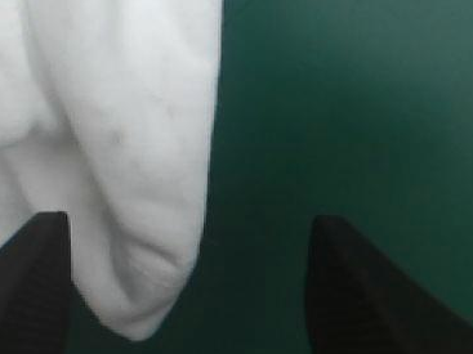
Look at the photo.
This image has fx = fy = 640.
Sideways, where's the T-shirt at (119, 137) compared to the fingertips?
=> Left 0.5 in
